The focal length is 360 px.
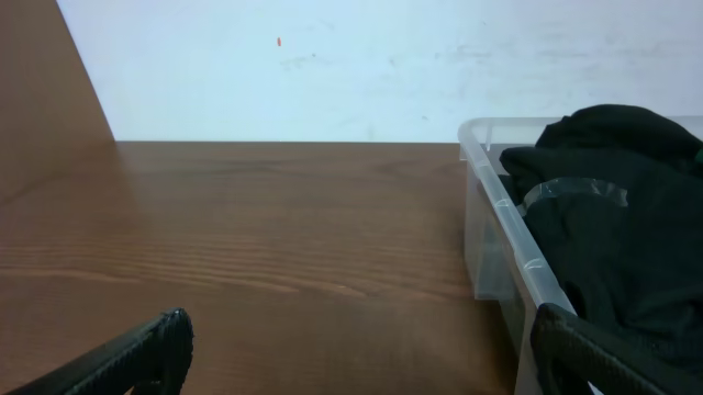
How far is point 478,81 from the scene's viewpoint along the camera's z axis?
1.752ft

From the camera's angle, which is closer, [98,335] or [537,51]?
[98,335]

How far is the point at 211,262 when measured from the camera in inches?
14.58

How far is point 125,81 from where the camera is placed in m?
0.618

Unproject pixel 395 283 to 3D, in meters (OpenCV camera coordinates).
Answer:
(0.039, 0.080, 0.335)

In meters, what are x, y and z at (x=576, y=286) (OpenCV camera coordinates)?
(0.090, 0.036, 0.144)

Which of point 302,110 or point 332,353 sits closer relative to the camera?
point 332,353

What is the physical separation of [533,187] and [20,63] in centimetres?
70.4

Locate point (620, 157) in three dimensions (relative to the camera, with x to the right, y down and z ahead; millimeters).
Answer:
(179, -27, 237)

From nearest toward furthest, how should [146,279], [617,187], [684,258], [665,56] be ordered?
[684,258], [617,187], [146,279], [665,56]

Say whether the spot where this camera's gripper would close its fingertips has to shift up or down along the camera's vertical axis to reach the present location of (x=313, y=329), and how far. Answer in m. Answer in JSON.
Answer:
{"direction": "down", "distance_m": 0.075}

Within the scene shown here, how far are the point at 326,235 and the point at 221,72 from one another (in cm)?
36.2

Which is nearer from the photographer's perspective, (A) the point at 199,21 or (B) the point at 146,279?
(B) the point at 146,279

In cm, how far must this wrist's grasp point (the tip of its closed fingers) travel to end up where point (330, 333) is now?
21.1

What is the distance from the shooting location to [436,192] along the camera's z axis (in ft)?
1.548

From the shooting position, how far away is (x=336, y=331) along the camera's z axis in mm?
291

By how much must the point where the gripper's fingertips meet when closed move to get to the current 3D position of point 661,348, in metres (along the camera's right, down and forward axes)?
(0.116, 0.023, 0.037)

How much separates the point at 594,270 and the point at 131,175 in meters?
0.607

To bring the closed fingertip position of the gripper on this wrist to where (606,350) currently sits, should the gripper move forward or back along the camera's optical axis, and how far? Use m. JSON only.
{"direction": "back", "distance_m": 0.031}

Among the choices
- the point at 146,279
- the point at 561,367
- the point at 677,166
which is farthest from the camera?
the point at 146,279

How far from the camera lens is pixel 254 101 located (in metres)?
0.603

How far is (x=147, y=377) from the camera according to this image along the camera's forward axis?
7.7cm

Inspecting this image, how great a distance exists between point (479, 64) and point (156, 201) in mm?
496

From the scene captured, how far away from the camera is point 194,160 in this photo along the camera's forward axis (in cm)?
58.5

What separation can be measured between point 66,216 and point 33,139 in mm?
189

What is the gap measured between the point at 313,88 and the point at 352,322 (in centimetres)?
40.1

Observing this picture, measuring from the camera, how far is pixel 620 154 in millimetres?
243
